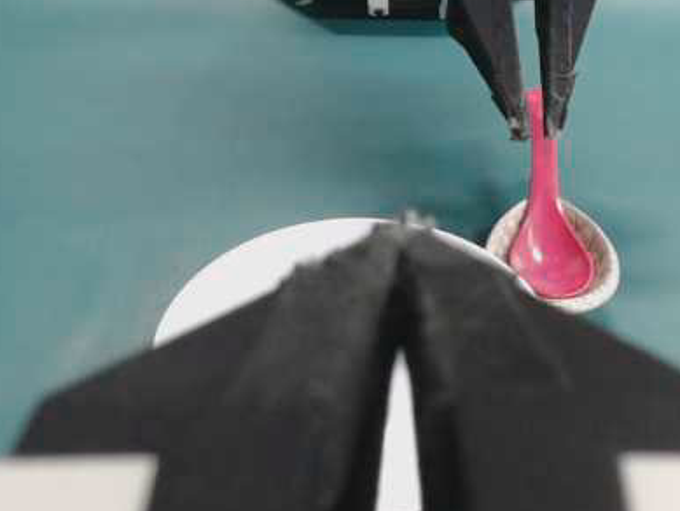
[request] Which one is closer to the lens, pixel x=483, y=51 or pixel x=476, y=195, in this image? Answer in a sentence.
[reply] Pixel x=483, y=51 sits closer.
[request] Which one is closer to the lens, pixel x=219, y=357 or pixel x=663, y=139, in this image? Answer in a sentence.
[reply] Pixel x=219, y=357 sits closer.
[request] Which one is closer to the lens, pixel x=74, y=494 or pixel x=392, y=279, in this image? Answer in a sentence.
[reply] Pixel x=74, y=494 sits closer.
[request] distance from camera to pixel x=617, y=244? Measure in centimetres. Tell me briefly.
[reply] Close to 54.2 cm.
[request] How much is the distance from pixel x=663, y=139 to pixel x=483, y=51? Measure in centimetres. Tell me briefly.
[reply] roughly 19.2 cm
